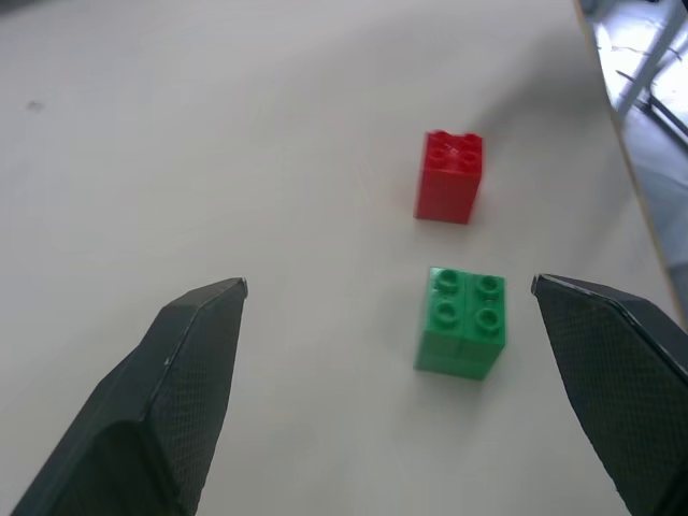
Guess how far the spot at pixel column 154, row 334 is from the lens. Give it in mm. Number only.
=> 68
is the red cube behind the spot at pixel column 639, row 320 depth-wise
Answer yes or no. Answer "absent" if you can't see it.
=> yes
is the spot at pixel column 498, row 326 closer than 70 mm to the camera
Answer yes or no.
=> no
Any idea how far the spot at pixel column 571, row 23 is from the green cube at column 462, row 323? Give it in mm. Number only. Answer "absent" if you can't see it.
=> 360
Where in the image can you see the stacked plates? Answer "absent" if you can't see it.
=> absent
